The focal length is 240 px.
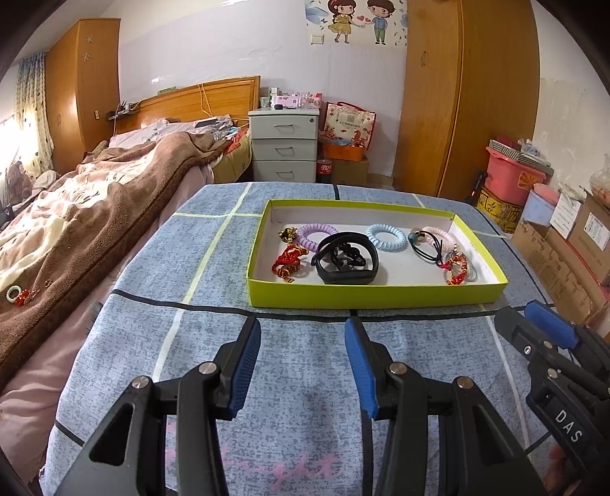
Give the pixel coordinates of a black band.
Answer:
(349, 261)

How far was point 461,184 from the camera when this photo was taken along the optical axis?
906mm

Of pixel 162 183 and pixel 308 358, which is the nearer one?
pixel 308 358

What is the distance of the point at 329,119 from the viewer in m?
1.363

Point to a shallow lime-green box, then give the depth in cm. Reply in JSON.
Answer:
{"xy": [376, 296], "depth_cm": 18.9}

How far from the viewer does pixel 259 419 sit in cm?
12.9

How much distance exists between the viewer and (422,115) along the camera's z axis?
3.365ft

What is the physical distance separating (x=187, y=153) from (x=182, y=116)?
1.177 meters

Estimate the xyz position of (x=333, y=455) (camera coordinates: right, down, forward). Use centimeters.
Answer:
(2.0, 12.1, 11.0)

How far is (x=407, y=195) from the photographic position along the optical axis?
1.310 ft

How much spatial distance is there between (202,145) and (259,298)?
3.864ft

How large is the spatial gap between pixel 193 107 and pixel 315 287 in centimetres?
188.2

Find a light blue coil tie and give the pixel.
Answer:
(386, 237)

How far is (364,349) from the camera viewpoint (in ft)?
0.283

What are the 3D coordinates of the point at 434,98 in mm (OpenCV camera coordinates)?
(682, -840, 833)

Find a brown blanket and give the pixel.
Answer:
(88,214)

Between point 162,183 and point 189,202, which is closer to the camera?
point 189,202

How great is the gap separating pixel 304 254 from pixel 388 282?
9.1 centimetres

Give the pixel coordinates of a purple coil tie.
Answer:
[317,235]

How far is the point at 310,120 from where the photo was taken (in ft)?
3.642

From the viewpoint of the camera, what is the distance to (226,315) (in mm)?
193
